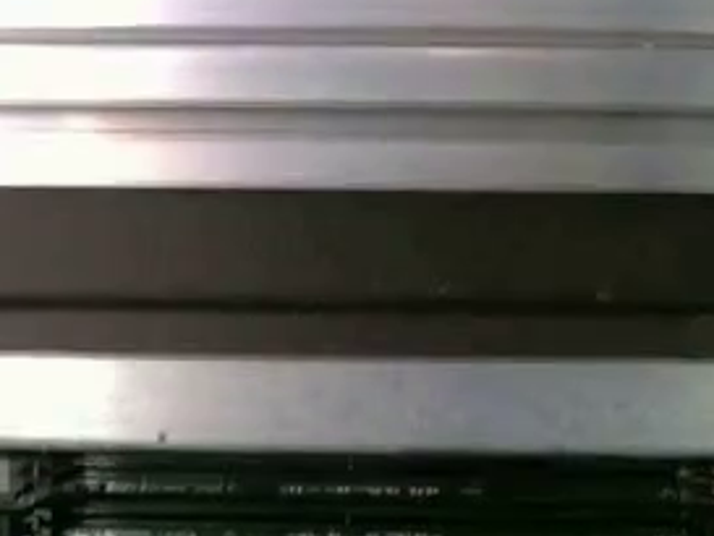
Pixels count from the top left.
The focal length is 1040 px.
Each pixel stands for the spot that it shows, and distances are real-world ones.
(1) How far do you reckon pixel column 294, row 498 is from pixel column 668, row 111?
Solution: About 126 mm
(2) How far do you reckon pixel column 234, row 173 is from pixel column 474, row 500?
Solution: About 98 mm
(3) How far do you reckon pixel column 181, row 466 is from pixel column 490, row 471?
Solution: About 65 mm
(4) does the camera sit more than 100 mm from pixel column 474, row 500
Solution: Yes
(5) Estimate the camera's range to pixel column 234, row 173.
Solution: About 257 mm
(6) Tell me how far into the scene pixel column 181, row 466 sits, measured from the camera.
Solution: About 224 mm
(7) Camera distance of pixel column 668, row 111?
Solution: About 245 mm
